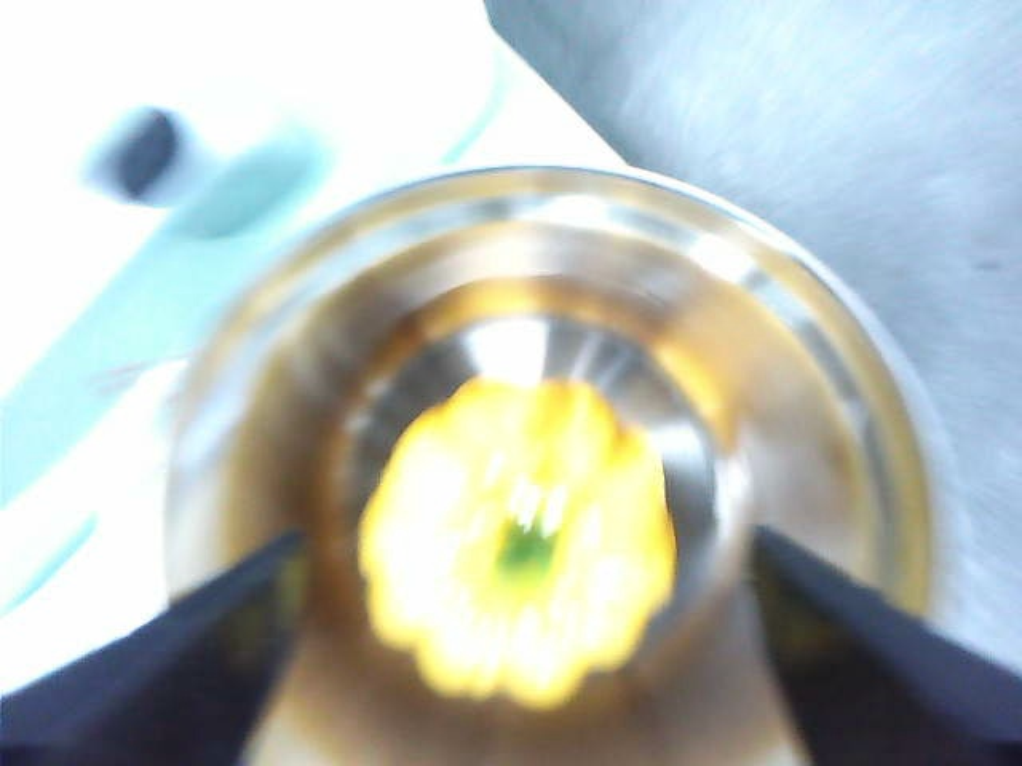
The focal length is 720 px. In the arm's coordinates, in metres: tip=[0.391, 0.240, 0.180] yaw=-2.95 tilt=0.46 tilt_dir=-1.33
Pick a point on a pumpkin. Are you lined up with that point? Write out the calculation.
Pumpkin: pixel (513, 544)
Spot straight below the gripper: (531, 524)
Error right in the picture ≈ -0.005 m
Error up in the picture ≈ -0.004 m
Picture right, in the arm's axes = (cos(yaw), sin(yaw)) = (cos(-2.95), sin(-2.95)) = (-0.982, -0.190)
Picture up, in the arm's axes = (-sin(yaw), cos(yaw)) = (0.190, -0.982)
Move = error right × picture right + error up × picture up = -0.005 × (-0.982, -0.190) + (-0.004) × (0.190, -0.982) = (0.004, 0.005) m
Target = tip + move = (0.391, 0.240) + (0.004, 0.005) = (0.395, 0.245) m
Length of the move = √(0.004² + 0.005²) = 0.006 m
Lined up (within 0.02 m)? 0.006 < 0.02, so yes
